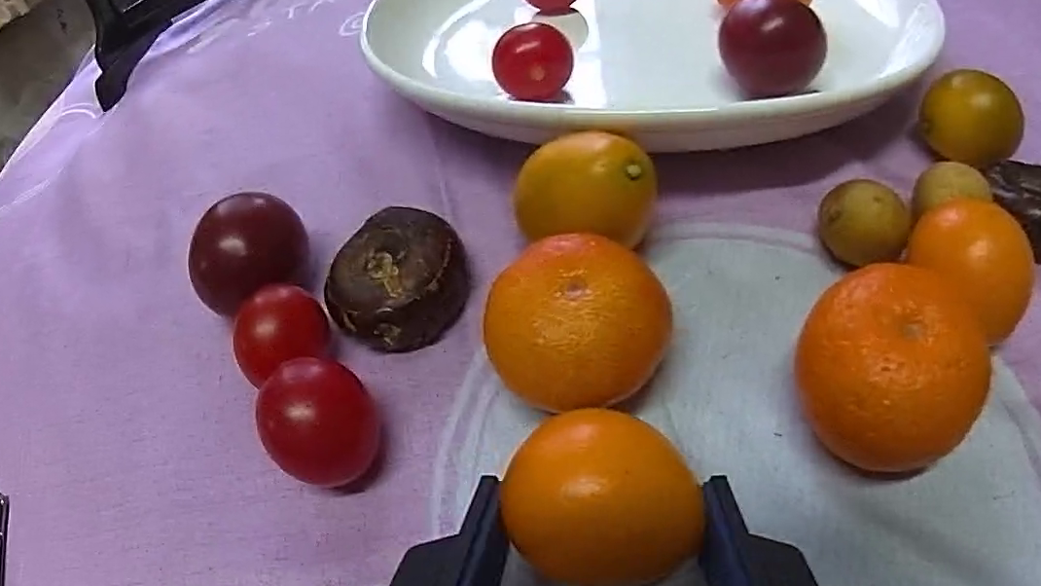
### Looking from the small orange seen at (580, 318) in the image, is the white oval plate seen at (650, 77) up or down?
up

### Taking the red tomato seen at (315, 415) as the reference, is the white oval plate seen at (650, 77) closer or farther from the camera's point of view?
farther

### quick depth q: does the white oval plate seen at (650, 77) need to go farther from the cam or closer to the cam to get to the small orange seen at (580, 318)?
closer

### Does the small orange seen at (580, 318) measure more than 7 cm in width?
no

